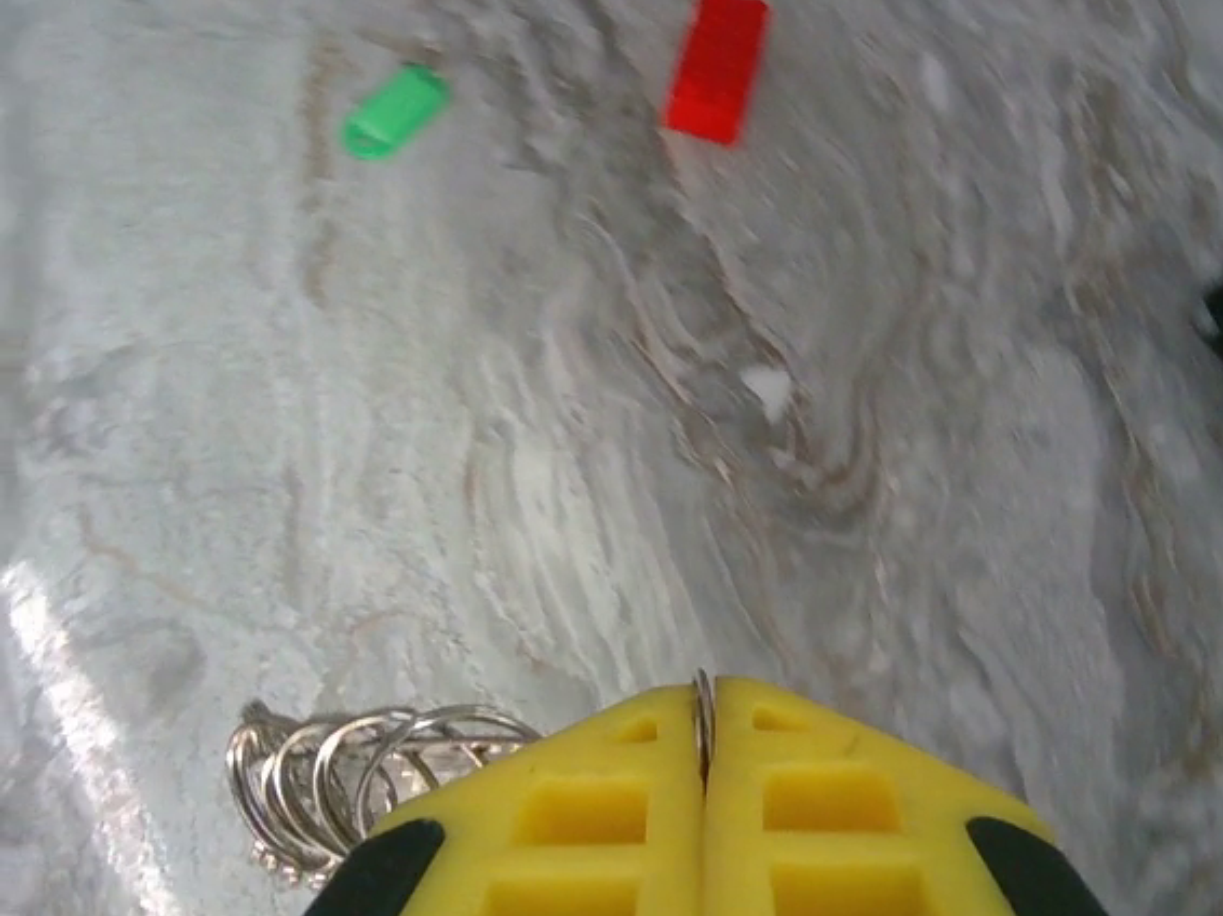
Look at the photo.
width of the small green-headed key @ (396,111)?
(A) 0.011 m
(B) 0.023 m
B
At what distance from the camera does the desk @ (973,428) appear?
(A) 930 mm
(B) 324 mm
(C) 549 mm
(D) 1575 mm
B
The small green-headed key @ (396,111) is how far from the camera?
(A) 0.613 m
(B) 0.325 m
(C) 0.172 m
B
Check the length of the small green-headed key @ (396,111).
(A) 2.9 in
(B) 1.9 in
B
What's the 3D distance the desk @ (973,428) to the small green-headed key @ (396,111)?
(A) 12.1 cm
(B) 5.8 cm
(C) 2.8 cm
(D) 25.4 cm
D
